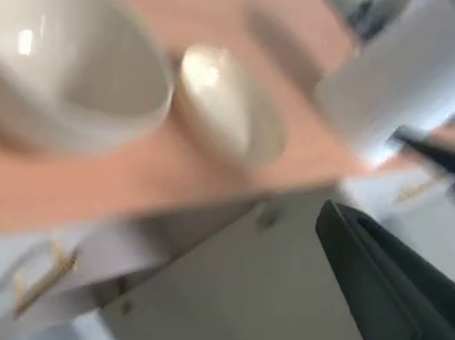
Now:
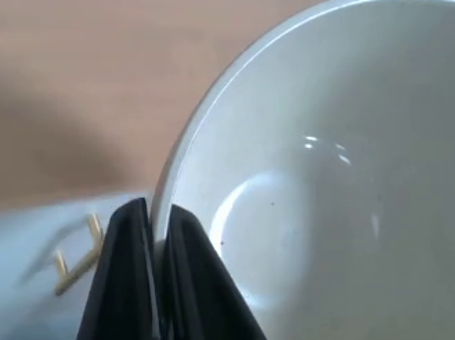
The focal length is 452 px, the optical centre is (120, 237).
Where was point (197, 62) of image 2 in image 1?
hidden
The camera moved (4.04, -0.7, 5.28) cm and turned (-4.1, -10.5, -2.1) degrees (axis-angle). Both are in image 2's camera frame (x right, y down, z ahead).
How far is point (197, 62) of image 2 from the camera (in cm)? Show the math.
In image 1: hidden, so can't triangulate
Estimated depth ~ 32.2 cm
